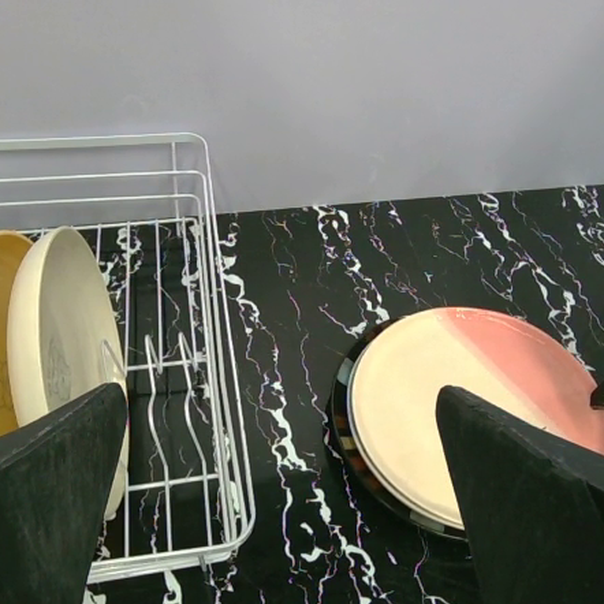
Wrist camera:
(1) Once the photo is flipped left to right, which side of the frame holds the beige plate near (63,338), left or right?
Solution: right
(2) What sign is the beige plate near (63,338)'s horizontal offset from centre if rightward counts as positive, positive or negative?
Solution: negative
